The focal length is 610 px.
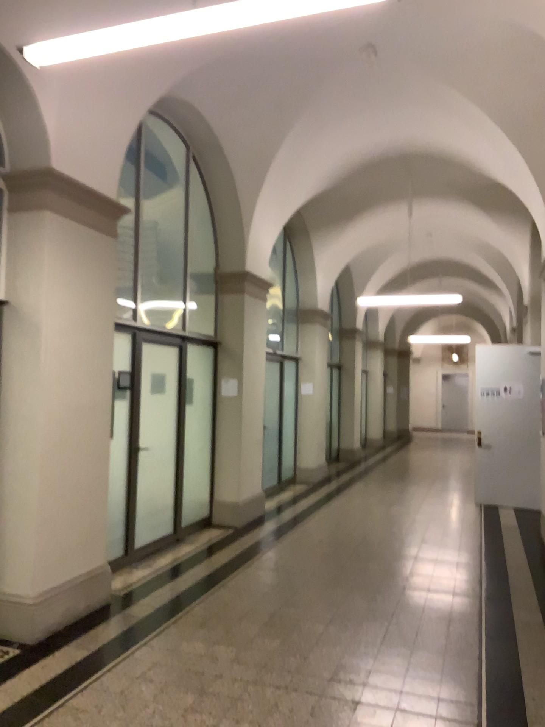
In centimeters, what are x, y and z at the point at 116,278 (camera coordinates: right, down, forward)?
(-123, -61, 484)

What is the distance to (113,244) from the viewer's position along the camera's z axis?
480 centimetres

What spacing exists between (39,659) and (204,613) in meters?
1.08

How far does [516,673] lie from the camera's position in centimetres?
354

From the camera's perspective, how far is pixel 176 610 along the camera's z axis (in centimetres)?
421

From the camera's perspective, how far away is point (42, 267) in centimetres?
407

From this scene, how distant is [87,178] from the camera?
4.43 meters

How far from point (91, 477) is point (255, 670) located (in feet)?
5.91

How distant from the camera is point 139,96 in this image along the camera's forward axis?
4730 mm

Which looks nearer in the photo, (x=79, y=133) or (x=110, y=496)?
(x=79, y=133)

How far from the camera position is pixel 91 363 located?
4.43 metres

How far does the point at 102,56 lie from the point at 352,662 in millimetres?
4255

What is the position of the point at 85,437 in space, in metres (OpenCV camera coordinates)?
(-1.34, 0.59, 4.37)

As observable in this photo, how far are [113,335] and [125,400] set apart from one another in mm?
534

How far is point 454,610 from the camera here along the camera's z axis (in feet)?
14.2

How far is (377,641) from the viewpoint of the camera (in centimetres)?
390

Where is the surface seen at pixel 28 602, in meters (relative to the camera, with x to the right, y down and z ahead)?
(-1.55, 1.57, 3.88)

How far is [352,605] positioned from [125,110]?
4.08 meters

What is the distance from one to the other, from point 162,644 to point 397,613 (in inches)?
65.5
